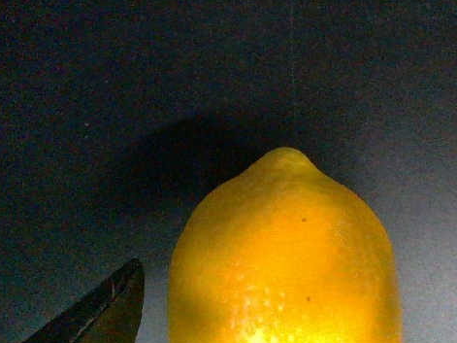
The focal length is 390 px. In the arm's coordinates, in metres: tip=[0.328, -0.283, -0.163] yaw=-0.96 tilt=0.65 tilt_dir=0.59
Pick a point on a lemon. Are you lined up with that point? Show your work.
Lemon: pixel (286, 292)
Spot straight below the gripper: (301, 276)
Gap right in the picture ≈ -0.005 m
Gap up in the picture ≈ -0.002 m
Picture right, in the arm's axes = (cos(yaw), sin(yaw)) = (cos(-0.96), sin(-0.96)) = (0.574, -0.819)
Picture up, in the arm's axes = (-sin(yaw), cos(yaw)) = (0.819, 0.574)
Move = gap right × picture right + gap up × picture up = -0.005 × (0.574, -0.819) + (-0.002) × (0.819, 0.574) = (-0.005, 0.003) m
Goal = tip + move = (0.328, -0.283) + (-0.005, 0.003) = (0.323, -0.280) m
Distance to move = √((-0.005)² + 0.003²) = 0.006 m
Lined up (within 0.02 m)? 0.006 < 0.02, so yes
